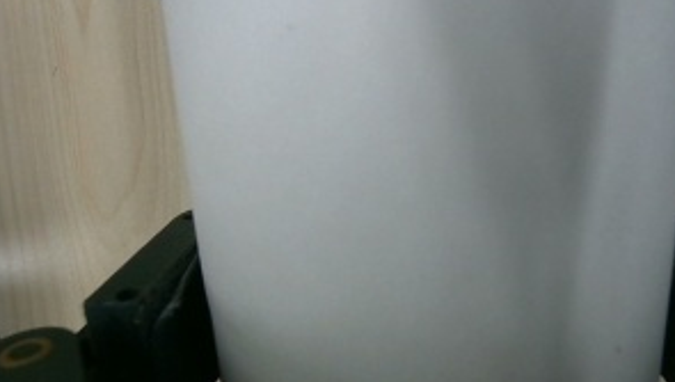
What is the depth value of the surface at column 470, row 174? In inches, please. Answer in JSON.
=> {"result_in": 2.0}
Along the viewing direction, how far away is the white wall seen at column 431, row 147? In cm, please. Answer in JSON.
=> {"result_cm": 5.2}
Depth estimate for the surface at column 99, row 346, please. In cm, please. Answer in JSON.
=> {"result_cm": 6.9}
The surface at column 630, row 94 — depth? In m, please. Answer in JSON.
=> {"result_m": 0.051}
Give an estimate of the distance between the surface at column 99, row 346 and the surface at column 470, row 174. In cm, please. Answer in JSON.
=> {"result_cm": 5.4}
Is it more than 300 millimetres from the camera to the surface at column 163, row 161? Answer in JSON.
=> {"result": false}
